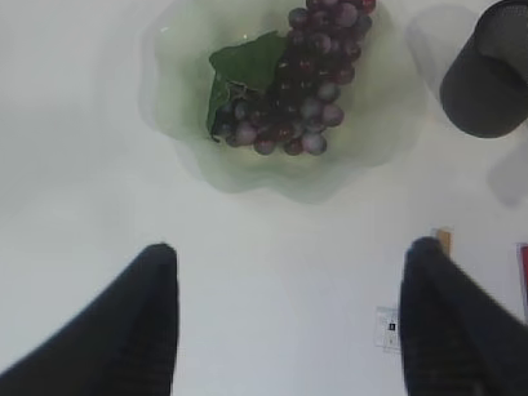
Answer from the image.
L/R of the green leaf near 245,63 w.r.t. gripper	left
jaw tips to the green leaf near 245,63 forward along the gripper's pointing direction (millimeters)	404
fingertip-to-grape near 314,143 distance (millimeters)	406
